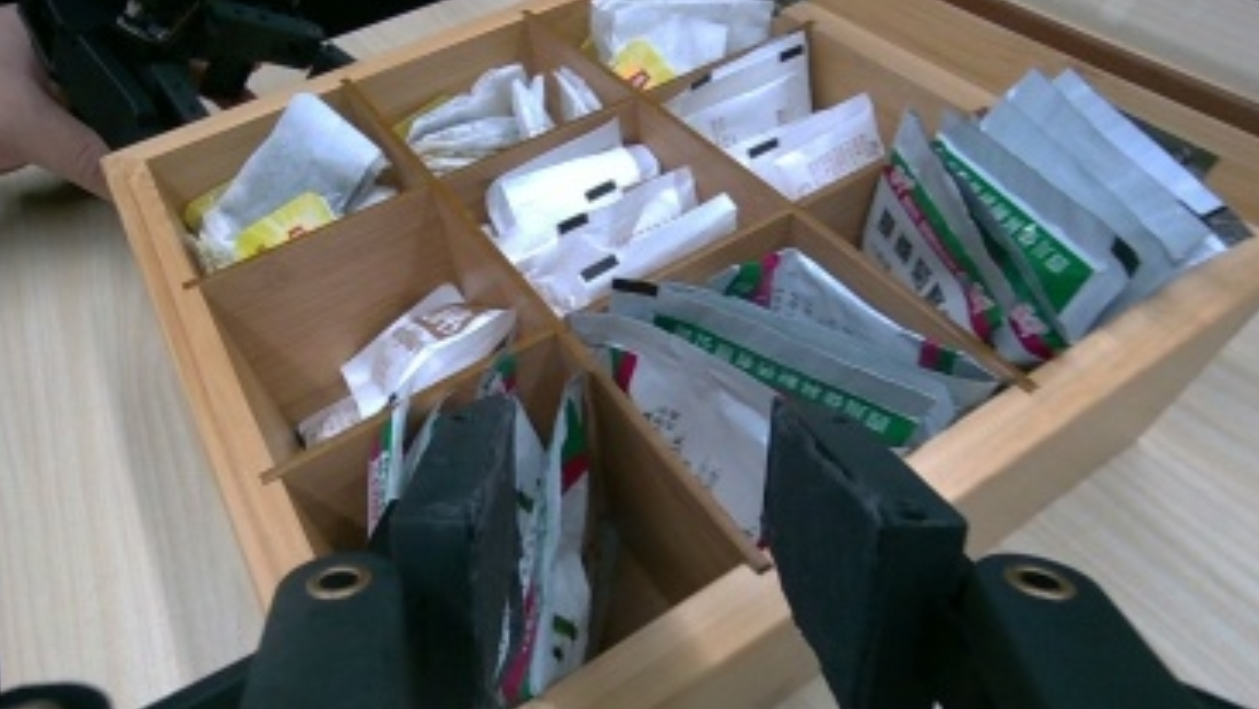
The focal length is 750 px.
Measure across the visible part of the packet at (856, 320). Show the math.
Actual size ≈ 6.0 cm
Endpoints: (744, 265), (994, 388)
Size in pixels = √((994 − 744)² + (388 − 265)²) = 279 px
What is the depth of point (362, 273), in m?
0.22
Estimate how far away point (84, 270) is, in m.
0.31
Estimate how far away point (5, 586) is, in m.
0.23
